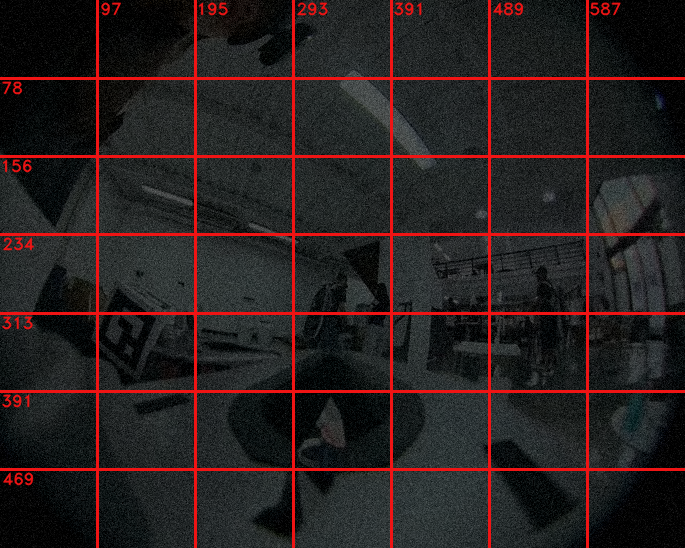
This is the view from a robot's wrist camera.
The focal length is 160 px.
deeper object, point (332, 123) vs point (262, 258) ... point (262, 258)
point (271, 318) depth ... 14.0 feet
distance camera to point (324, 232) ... 12.1 feet
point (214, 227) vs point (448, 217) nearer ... point (448, 217)
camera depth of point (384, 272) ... 10.0 feet
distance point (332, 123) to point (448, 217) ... 6.6 feet
